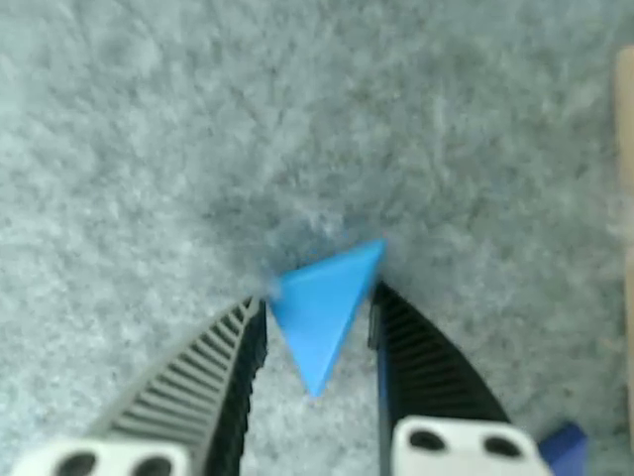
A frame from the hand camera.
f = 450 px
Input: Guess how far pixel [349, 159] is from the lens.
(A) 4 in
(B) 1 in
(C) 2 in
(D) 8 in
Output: (A)
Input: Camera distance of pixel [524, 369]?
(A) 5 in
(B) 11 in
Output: (A)
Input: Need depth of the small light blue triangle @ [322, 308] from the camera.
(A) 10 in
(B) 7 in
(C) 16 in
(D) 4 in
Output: (D)
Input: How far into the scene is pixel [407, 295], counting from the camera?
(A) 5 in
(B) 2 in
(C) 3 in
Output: (A)
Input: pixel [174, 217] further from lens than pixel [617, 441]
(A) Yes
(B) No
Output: (B)
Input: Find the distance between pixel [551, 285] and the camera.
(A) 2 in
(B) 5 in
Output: (B)
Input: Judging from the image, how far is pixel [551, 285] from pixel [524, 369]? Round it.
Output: 1 in.
